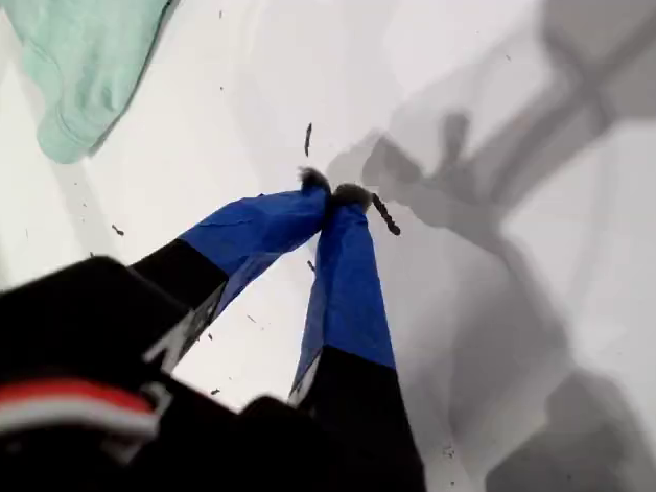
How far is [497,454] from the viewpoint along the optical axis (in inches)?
7.00

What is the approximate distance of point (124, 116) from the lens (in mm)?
261

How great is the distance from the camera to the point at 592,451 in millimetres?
158

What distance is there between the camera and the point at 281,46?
0.190 metres

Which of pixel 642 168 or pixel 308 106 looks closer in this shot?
pixel 642 168

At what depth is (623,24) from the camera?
0.415 feet

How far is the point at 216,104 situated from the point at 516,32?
0.125 metres

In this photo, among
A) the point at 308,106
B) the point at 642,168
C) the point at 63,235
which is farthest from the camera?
the point at 63,235

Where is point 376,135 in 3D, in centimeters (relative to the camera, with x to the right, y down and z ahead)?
(1.7, -3.8, 17.5)

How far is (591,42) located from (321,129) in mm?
90

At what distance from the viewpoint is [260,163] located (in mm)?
211

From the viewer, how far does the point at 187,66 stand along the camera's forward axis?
22.3cm

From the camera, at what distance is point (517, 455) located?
0.173m

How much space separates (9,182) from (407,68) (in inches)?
13.55

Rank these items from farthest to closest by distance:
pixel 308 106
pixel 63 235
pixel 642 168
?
pixel 63 235 → pixel 308 106 → pixel 642 168

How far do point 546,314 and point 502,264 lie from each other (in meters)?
0.019

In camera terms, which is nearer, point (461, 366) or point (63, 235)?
point (461, 366)

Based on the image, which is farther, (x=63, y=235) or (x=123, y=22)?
(x=63, y=235)

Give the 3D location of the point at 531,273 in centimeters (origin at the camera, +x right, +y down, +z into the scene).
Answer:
(6.1, 0.8, 15.5)

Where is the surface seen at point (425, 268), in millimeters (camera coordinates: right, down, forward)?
(34, 8, 177)

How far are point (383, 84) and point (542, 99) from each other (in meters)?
0.050

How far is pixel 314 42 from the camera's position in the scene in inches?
7.11

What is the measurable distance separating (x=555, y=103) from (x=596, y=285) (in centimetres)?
5.2
